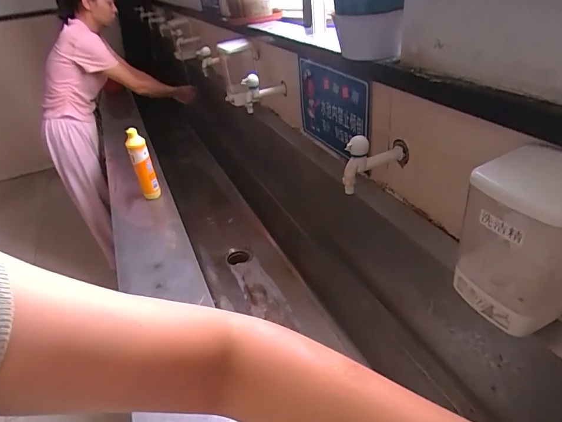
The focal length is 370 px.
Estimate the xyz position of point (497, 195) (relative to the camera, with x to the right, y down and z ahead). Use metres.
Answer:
(0.221, -0.016, 0.366)

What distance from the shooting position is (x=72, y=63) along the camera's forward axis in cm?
143.1

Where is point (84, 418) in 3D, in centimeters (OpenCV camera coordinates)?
(-66.4, 70.4, 125.7)

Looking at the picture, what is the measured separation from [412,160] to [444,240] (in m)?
0.147

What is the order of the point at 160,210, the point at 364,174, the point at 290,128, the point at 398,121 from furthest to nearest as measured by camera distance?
the point at 160,210
the point at 290,128
the point at 364,174
the point at 398,121

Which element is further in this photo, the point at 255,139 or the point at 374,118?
the point at 255,139

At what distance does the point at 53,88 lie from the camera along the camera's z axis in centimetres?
146.8

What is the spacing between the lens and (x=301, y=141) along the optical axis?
3.374ft

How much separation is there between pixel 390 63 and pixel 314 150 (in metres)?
0.405

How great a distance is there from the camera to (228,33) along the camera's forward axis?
1324 mm

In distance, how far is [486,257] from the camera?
1.582 ft

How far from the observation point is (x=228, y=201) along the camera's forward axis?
1773mm

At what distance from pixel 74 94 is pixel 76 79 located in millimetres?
66

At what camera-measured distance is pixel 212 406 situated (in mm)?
289

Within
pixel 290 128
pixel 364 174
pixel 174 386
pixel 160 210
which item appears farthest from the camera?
pixel 160 210

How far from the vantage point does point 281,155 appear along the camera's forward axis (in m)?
1.220

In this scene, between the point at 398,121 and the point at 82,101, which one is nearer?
the point at 398,121

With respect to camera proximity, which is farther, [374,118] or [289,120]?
[289,120]

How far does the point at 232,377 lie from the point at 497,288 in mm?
340

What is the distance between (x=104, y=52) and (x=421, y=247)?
54.64 inches

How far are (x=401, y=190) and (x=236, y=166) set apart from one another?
108.2 cm

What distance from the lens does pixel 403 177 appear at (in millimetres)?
670

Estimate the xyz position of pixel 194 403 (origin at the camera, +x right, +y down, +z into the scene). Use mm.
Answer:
(-66, 148, 282)
